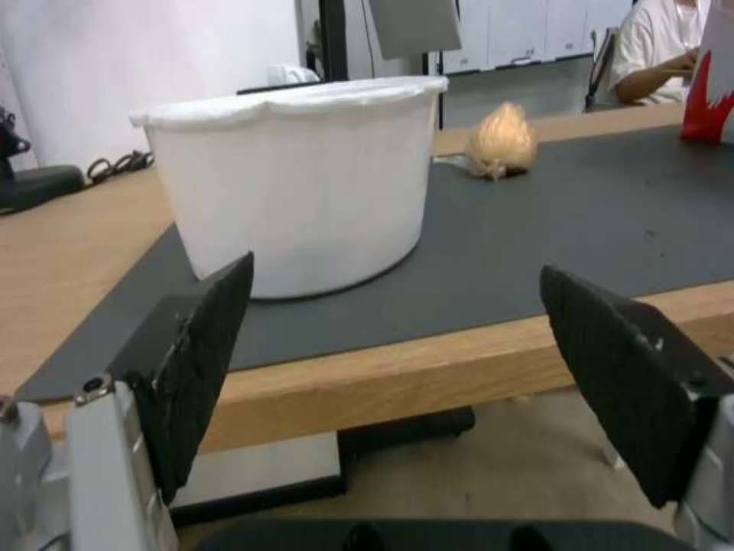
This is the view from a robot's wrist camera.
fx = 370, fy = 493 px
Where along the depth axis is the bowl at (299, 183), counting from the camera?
20.8 cm.

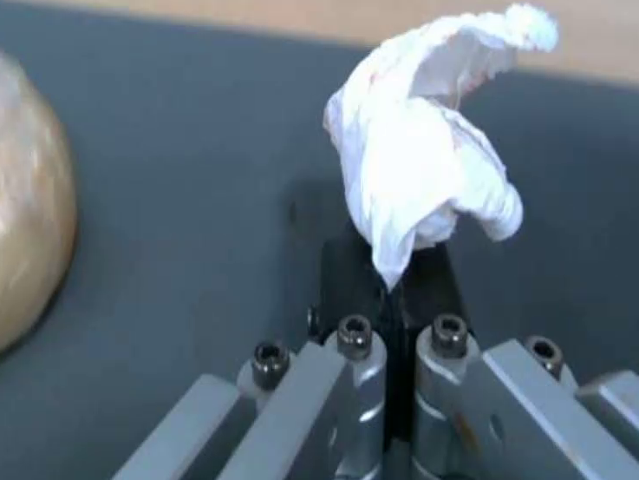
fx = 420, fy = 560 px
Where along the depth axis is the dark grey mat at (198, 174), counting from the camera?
16.0 cm.

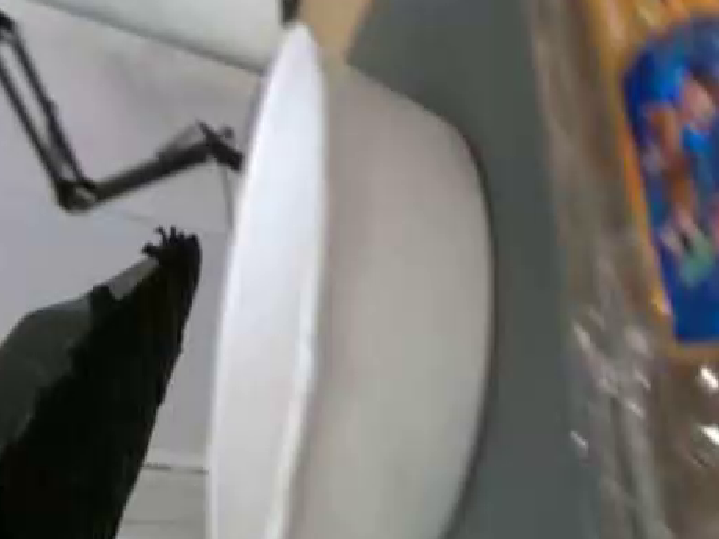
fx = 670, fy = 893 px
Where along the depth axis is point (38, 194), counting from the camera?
114.6 cm.

